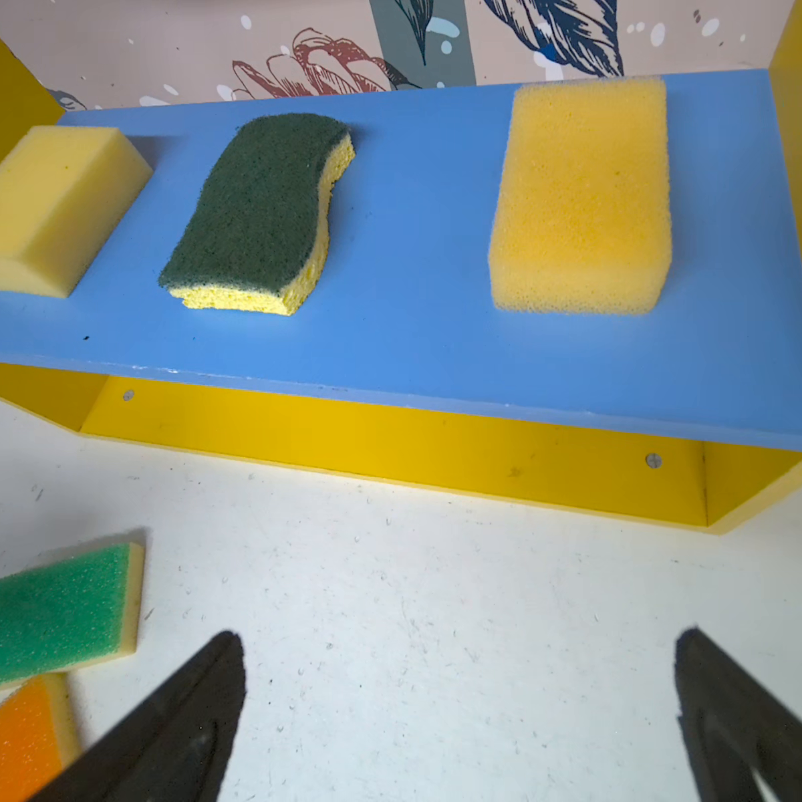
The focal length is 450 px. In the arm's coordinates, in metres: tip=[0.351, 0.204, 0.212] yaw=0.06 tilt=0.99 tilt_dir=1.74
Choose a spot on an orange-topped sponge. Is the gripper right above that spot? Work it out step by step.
Orange-topped sponge: at (18, 747)
Spot straight below the gripper: (508, 659)
Gap right in the image: about -0.301 m
Gap up in the image: about -0.043 m
Image right, in the arm's axes = (cos(yaw), sin(yaw)) = (cos(0.06), sin(0.06)) = (0.998, 0.060)
Image up, in the arm's axes = (-sin(yaw), cos(yaw)) = (-0.060, 0.998)
Move = gap right * image right + gap up * image up = -0.301 * (0.998, 0.060) + (-0.043) * (-0.060, 0.998) = (-0.298, -0.061) m
New position = tip + move = (0.351, 0.204) + (-0.298, -0.061) = (0.053, 0.143) m
Distance to move = sqrt((-0.298)^2 + (-0.061)^2) = 0.304 m
Lined up (within 0.02 m)? 0.304 >= 0.02, so no
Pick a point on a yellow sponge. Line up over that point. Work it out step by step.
Yellow sponge: at (579, 248)
Spot straight below the gripper: (508, 659)
Gap right in the image: about 0.045 m
Gap up in the image: about 0.129 m
Image right, in the arm's axes = (cos(yaw), sin(yaw)) = (cos(0.06), sin(0.06)) = (0.998, 0.060)
Image up, in the arm's axes = (-sin(yaw), cos(yaw)) = (-0.060, 0.998)
Move = gap right * image right + gap up * image up = 0.045 * (0.998, 0.060) + 0.129 * (-0.060, 0.998) = (0.037, 0.131) m
New position = tip + move = (0.351, 0.204) + (0.037, 0.131) = (0.388, 0.335) m
Distance to move = sqrt(0.037^2 + 0.131^2) = 0.136 m
Lined up before moving (within 0.02 m)? 0.136 >= 0.02, so no
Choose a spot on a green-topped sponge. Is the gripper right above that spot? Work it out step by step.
Green-topped sponge: at (250, 252)
Spot straight below the gripper: (508, 659)
Gap right in the image: about -0.100 m
Gap up in the image: about 0.153 m
Image right, in the arm's axes = (cos(yaw), sin(yaw)) = (cos(0.06), sin(0.06)) = (0.998, 0.060)
Image up, in the arm's axes = (-sin(yaw), cos(yaw)) = (-0.060, 0.998)
Move = gap right * image right + gap up * image up = -0.100 * (0.998, 0.060) + 0.153 * (-0.060, 0.998) = (-0.109, 0.147) m
New position = tip + move = (0.351, 0.204) + (-0.109, 0.147) = (0.242, 0.351) m
Distance to move = sqrt((-0.109)^2 + 0.147^2) = 0.183 m
Lined up (within 0.02 m)? 0.183 >= 0.02, so no
